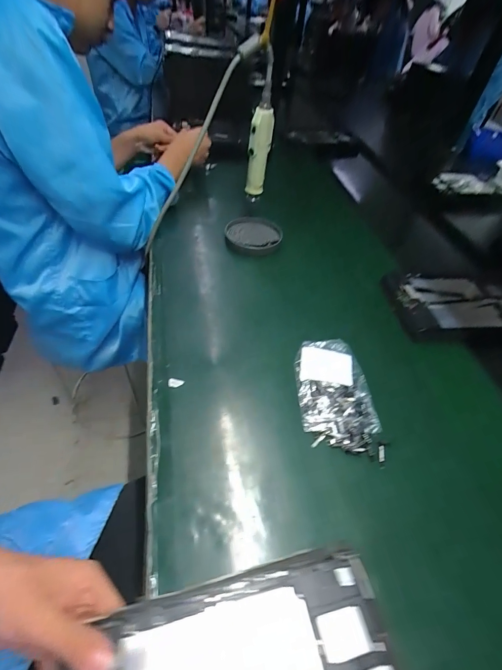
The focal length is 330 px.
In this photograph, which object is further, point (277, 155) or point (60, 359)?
point (277, 155)

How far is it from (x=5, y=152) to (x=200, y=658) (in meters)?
0.664

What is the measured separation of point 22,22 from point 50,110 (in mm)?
101

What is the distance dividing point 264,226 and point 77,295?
16.25 inches

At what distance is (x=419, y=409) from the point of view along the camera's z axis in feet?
1.450

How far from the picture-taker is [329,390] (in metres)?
0.429

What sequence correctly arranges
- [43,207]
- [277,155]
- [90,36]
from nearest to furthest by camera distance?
[43,207] → [90,36] → [277,155]

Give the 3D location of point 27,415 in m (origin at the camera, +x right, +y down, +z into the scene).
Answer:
(-0.791, 0.286, 1.153)

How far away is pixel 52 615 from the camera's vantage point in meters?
0.235

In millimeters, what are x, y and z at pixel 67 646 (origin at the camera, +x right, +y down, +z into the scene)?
(-128, 217, 227)

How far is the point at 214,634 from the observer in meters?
0.250

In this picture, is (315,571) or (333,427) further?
(333,427)

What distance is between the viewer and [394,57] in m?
1.871

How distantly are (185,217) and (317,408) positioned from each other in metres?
0.529

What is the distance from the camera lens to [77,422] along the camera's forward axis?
1142 mm

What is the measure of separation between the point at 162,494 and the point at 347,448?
8.50 inches

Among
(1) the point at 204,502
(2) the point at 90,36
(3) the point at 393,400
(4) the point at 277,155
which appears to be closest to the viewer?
(1) the point at 204,502

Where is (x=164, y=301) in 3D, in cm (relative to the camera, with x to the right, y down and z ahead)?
(-14.6, -5.6, 54.6)

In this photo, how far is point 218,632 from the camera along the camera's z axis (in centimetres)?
25.1

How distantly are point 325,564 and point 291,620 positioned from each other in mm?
50

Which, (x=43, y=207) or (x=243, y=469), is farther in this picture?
(x=43, y=207)

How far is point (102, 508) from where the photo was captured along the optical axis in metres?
0.466

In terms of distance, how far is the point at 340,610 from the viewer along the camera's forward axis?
27.0cm
